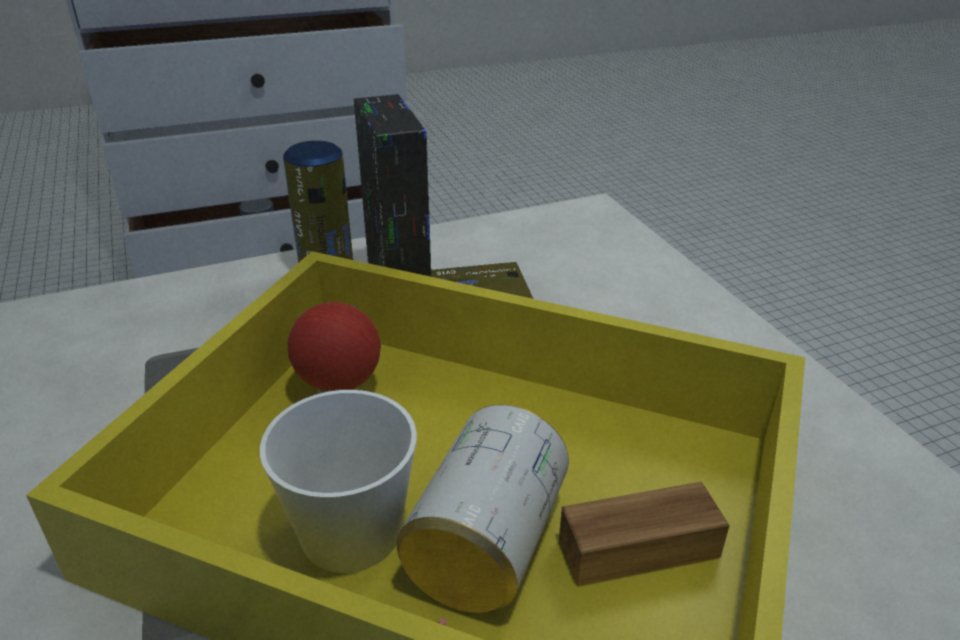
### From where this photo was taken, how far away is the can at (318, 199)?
roughly 70.0 cm

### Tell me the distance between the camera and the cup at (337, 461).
roughly 51.6 cm

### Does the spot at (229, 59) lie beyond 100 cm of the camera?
yes

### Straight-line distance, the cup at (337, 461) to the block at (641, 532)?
roughly 20.0 cm

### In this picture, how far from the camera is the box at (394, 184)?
roughly 61.2 cm

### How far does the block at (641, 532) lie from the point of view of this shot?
roughly 46.7 cm

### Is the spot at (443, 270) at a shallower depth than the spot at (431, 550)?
no

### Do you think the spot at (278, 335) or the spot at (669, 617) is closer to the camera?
the spot at (669, 617)

